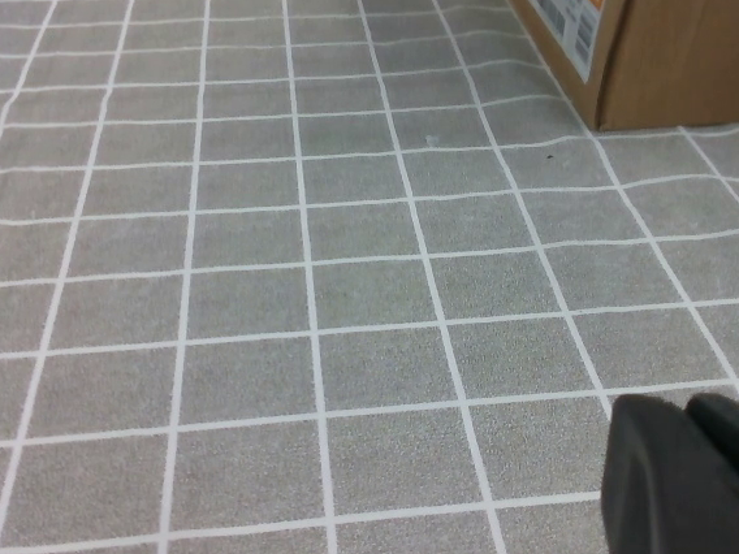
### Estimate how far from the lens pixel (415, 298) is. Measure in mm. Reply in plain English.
The estimated depth of pixel (415, 298) from the camera is 307 millimetres.

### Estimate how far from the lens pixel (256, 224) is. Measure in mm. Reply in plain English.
The estimated depth of pixel (256, 224) from the camera is 341 millimetres.

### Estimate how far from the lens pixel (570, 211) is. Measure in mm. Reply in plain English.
The estimated depth of pixel (570, 211) from the camera is 349 millimetres.

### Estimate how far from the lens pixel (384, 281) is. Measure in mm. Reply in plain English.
The estimated depth of pixel (384, 281) from the camera is 313 millimetres.

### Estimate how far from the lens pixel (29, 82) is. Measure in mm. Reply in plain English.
The estimated depth of pixel (29, 82) from the camera is 429 millimetres.

